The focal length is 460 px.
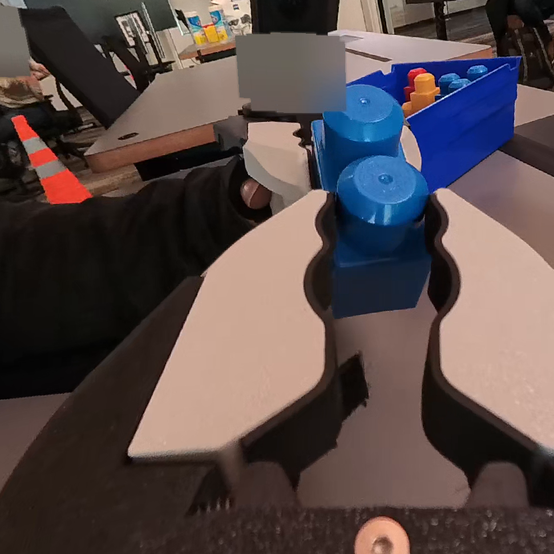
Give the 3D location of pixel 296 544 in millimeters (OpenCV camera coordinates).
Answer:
(3, 28, 54)

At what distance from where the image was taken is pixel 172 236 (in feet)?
1.211

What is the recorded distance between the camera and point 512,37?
9.120ft

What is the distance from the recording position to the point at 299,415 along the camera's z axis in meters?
0.072

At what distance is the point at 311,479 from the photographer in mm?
255

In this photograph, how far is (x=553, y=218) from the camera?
0.367 m

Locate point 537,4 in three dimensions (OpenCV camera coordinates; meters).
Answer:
(1.943, -2.042, 2.877)

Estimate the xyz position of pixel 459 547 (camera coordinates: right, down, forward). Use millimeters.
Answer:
(20, 29, 50)

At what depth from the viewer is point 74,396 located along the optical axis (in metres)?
0.081

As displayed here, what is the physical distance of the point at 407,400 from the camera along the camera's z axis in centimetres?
27.1

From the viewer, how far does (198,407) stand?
7.5 cm

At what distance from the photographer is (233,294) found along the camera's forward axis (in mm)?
95
